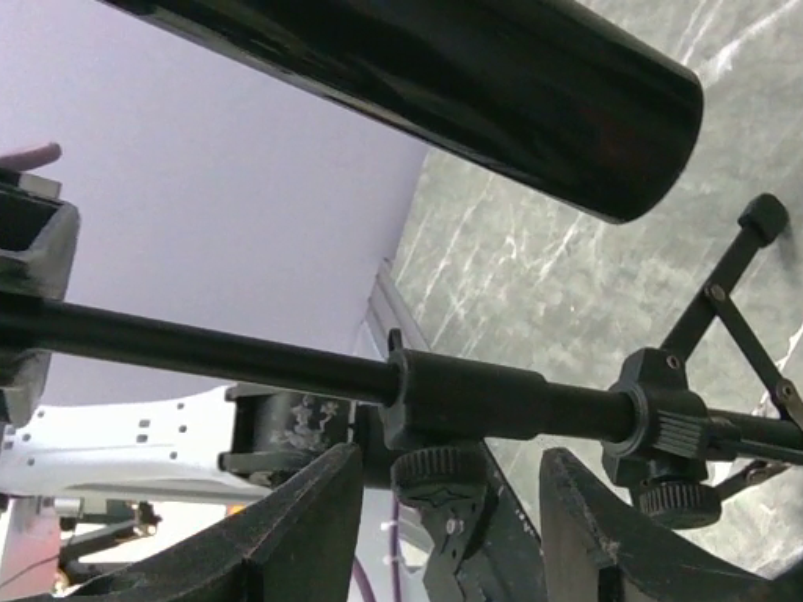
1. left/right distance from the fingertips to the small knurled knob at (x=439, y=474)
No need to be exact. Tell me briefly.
Roughly 3 mm to the left for the small knurled knob at (x=439, y=474).
